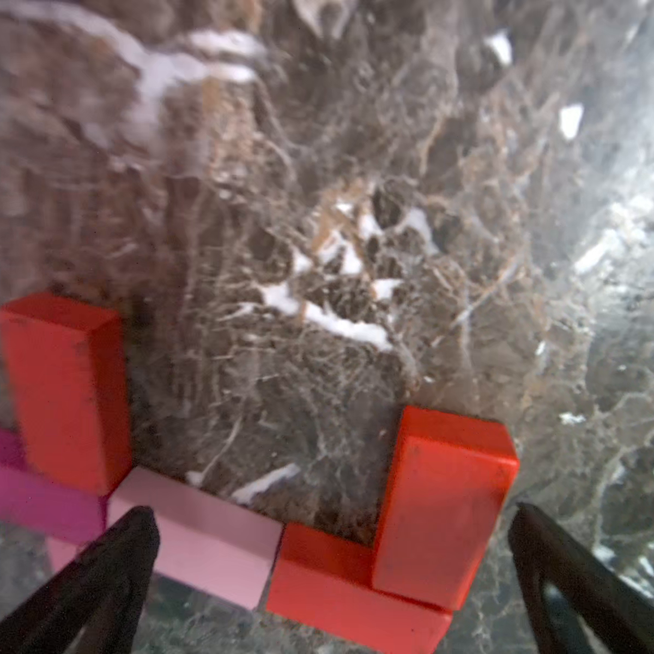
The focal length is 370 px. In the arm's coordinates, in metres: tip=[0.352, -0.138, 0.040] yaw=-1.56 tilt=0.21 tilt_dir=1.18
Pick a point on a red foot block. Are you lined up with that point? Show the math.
Red foot block: at (440, 505)
Where the gripper would land: (348, 450)
Gap right in the picture ≈ 0.028 m
Gap up in the picture ≈ -0.002 m
Picture right, in the arm's axes = (cos(yaw), sin(yaw)) = (cos(-1.56), sin(-1.56)) = (0.011, -1.000)
Picture up, in the arm's axes = (-sin(yaw), cos(yaw)) = (1.000, 0.011)
Move = gap right * picture right + gap up * picture up = 0.028 * (0.011, -1.000) + (-0.002) * (1.000, 0.011) = (-0.002, -0.028) m
New position = tip + move = (0.352, -0.138) + (-0.002, -0.028) = (0.350, -0.166) m
Distance to move = sqrt((-0.002)^2 + (-0.028)^2) = 0.028 m
Lined up (within 0.02 m)? 0.028 >= 0.02, so no
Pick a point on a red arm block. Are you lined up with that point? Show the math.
Red arm block: at (67, 391)
Where the gripper would land: (348, 450)
Gap right in the picture ≈ -0.084 m
Gap up in the picture ≈ 0.022 m
Picture right, in the arm's axes = (cos(yaw), sin(yaw)) = (cos(-1.56), sin(-1.56)) = (0.011, -1.000)
Picture up, in the arm's axes = (-sin(yaw), cos(yaw)) = (1.000, 0.011)
Move = gap right * picture right + gap up * picture up = -0.084 * (0.011, -1.000) + 0.022 * (1.000, 0.011) = (0.021, 0.084) m
New position = tip + move = (0.352, -0.138) + (0.021, 0.084) = (0.373, -0.054) m
Distance to move = sqrt(0.021^2 + 0.084^2) = 0.087 m
Lined up (within 0.02 m)? 0.087 >= 0.02, so no
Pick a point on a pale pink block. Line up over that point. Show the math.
Pale pink block: at (209, 538)
Where the gripper would land: (348, 450)
Gap right in the picture ≈ -0.045 m
Gap up in the picture ≈ -0.030 m
Picture right, in the arm's axes = (cos(yaw), sin(yaw)) = (cos(-1.56), sin(-1.56)) = (0.011, -1.000)
Picture up, in the arm's axes = (-sin(yaw), cos(yaw)) = (1.000, 0.011)
Move = gap right * picture right + gap up * picture up = -0.045 * (0.011, -1.000) + (-0.030) * (1.000, 0.011) = (-0.030, 0.045) m
New position = tip + move = (0.352, -0.138) + (-0.030, 0.045) = (0.322, -0.093) m
Distance to move = sqrt((-0.030)^2 + 0.045^2) = 0.054 m
Lined up to begin with (within 0.02 m)? 0.054 >= 0.02, so no
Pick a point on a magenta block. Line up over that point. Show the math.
Magenta block: at (15, 486)
Where the gripper would land: (348, 450)
Gap right in the picture ≈ -0.121 m
Gap up in the picture ≈ -0.022 m
Picture right, in the arm's axes = (cos(yaw), sin(yaw)) = (cos(-1.56), sin(-1.56)) = (0.011, -1.000)
Picture up, in the arm's axes = (-sin(yaw), cos(yaw)) = (1.000, 0.011)
Move = gap right * picture right + gap up * picture up = -0.121 * (0.011, -1.000) + (-0.022) * (1.000, 0.011) = (-0.023, 0.121) m
New position = tip + move = (0.352, -0.138) + (-0.023, 0.121) = (0.329, -0.017) m
Distance to move = sqrt((-0.023)^2 + 0.121^2) = 0.123 m
Lined up to begin with (within 0.02 m)? 0.123 >= 0.02, so no
